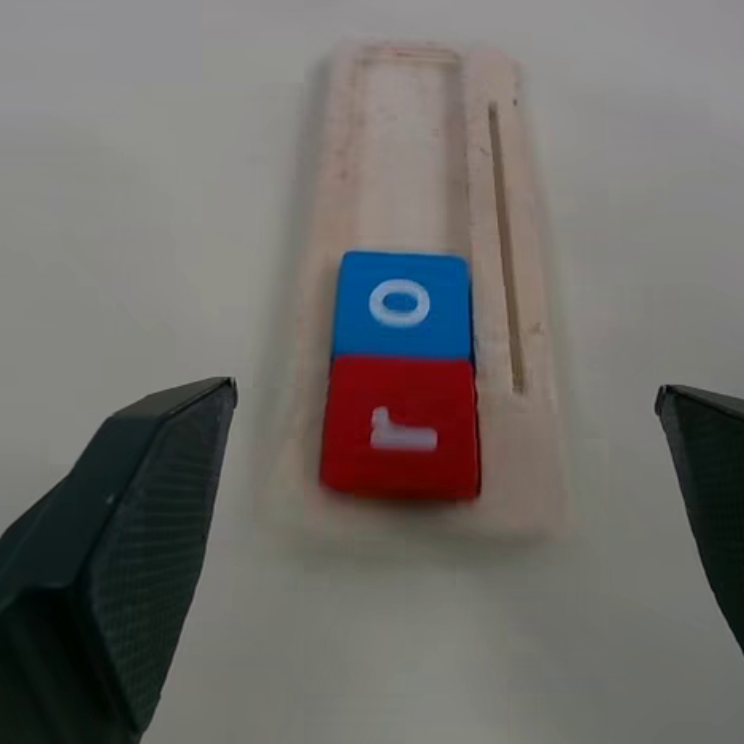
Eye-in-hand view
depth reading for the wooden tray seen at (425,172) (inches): 8
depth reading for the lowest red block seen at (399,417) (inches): 5
